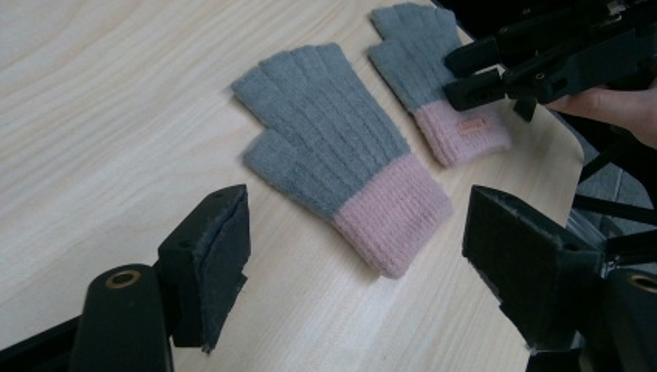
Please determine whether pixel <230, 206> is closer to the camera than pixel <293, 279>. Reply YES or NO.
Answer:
YES
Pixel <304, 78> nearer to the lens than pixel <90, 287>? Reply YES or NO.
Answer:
NO
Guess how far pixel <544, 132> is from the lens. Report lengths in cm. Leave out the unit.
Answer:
31.9
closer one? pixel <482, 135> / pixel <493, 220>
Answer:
pixel <493, 220>
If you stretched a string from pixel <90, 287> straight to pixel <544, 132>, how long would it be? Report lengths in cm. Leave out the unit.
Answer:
36.6
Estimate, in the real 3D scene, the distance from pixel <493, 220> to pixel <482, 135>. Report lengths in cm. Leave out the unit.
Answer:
19.4
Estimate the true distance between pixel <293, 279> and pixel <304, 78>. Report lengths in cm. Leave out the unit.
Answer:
13.1
